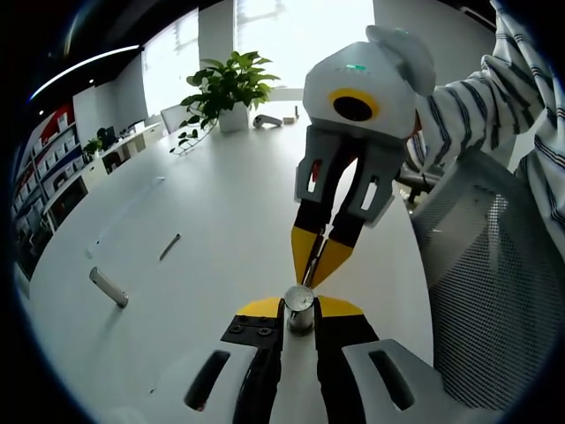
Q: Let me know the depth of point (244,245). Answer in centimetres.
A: Its depth is about 23.6 centimetres.
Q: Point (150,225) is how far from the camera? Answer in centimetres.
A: 26.8 centimetres, roughly.
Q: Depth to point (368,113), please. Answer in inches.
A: Its depth is about 3.5 inches.
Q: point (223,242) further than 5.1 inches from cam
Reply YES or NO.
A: YES.
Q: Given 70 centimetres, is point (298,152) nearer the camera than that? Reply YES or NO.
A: YES.
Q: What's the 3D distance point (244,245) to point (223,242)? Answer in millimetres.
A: Close to 32 millimetres.
